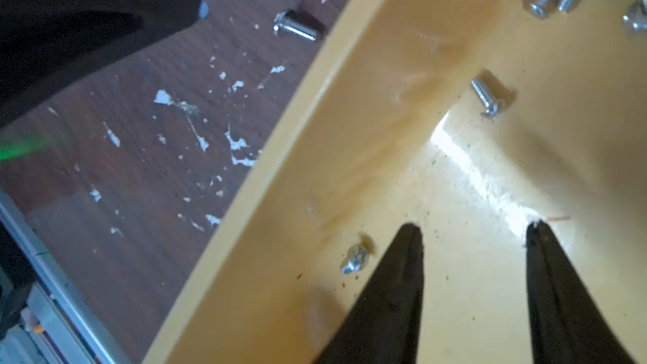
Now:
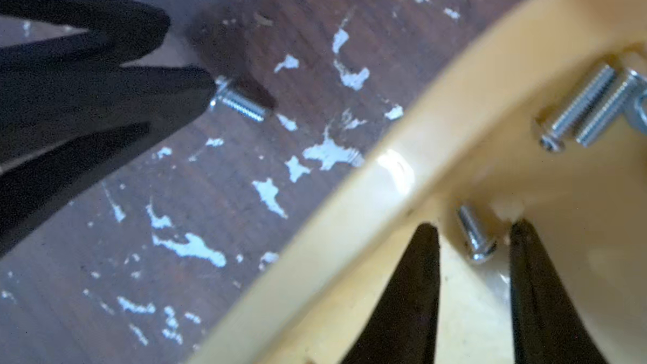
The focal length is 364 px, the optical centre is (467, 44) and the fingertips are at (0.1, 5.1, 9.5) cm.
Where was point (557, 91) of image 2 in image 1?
out of view
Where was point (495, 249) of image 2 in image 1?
[502, 108]
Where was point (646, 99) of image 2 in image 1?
out of view
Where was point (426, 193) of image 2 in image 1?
[444, 70]
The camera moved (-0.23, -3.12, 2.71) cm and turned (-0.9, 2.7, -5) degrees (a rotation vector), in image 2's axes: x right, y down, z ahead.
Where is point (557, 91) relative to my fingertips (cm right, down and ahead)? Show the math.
Match in image 1: out of view, so can't triangulate
Estimated depth ≈ 9.0 cm
Right of the camera = (x - centre x) · depth / focal length = (557 - 467) · 9.0 / 364 = 2.2 cm
Down from the camera = (y - centre y) · depth / focal length = (91 - 44) · 9.0 / 364 = 1.2 cm
From the fingertips = (right, down, depth) - fingertips = (2.2, 1.2, 9.0) - (0.1, 5.1, 9.5) = (2.1, -3.9, -0.5) cm
Would the fingertips close on that exact spot? no
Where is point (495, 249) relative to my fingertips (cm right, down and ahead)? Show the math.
Match in image 1: (502, 108)
Lens distortion: small
Corrected for the turn = (502, 108) rotated by (0.9, -2.7, 5) degrees = (479, 104)
Disparity in y = 104 - 249 = -145 px
Pixels from centre = 104 - 44 = 60 px
Depth = (focal length · move down - pixels from centre · move ahead) / disparity = (364 · (-3.12) - 60 · 2.71) / (-145) = (-1135.68 - 162.6) / (-145) = -1298.28 / (-145) = 9.0 cm
Right of the camera ≈ 0.7 cm
Down from the camera ≈ 4.7 cm
From the fingertips = (right, down, depth) - fingertips = (0.7, 4.7, 9.0) - (0.1, 5.1, 9.5) = (0.6, -0.4, -0.5) cm
Would the fingertips close on that exact spot? yes
